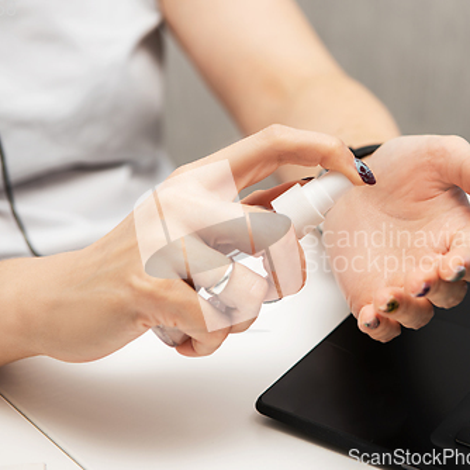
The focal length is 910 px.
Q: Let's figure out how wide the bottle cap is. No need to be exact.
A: 0.02 m
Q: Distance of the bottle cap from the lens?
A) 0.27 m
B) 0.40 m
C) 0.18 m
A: B)
